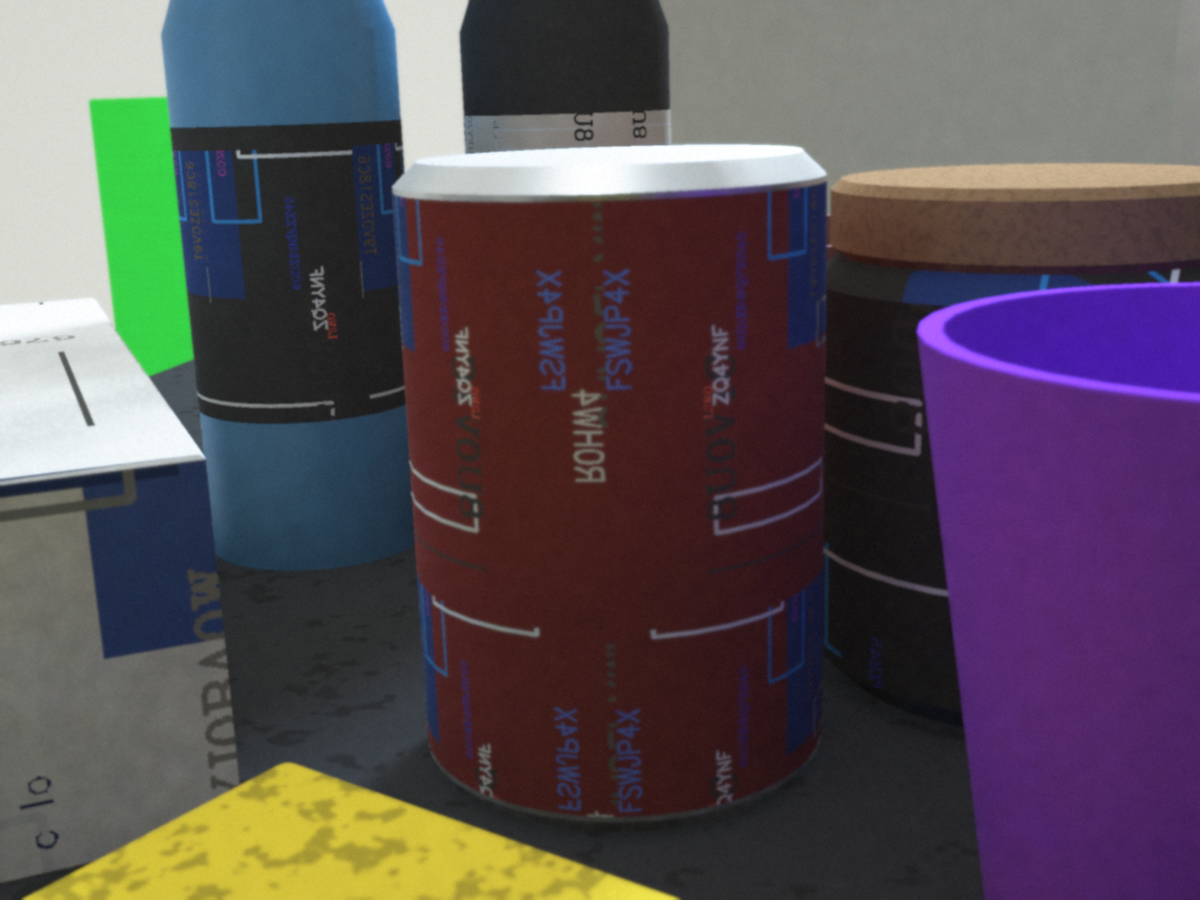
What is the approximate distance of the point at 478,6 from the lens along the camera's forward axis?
38.5 centimetres

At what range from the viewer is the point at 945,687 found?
26.3 centimetres

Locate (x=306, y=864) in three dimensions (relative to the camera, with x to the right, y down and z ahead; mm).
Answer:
(-34, 47, 160)

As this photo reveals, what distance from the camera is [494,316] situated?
215mm

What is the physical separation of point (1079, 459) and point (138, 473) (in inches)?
5.65

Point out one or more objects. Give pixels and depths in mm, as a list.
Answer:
- can (617, 474): 216 mm

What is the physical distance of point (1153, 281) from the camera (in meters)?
0.242

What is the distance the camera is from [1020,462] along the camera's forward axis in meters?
0.148

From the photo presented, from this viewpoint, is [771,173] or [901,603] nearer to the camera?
[771,173]

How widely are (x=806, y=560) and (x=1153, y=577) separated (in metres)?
0.101

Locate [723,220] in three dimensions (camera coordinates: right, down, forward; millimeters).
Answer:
(19, -34, 210)

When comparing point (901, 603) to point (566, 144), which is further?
point (566, 144)

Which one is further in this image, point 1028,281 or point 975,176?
point 975,176

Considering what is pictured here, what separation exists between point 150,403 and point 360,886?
0.134 meters

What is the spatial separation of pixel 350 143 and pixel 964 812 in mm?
218

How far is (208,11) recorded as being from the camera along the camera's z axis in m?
0.340

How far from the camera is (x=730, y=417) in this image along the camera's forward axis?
21.8 centimetres

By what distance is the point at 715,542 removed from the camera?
8.74 inches
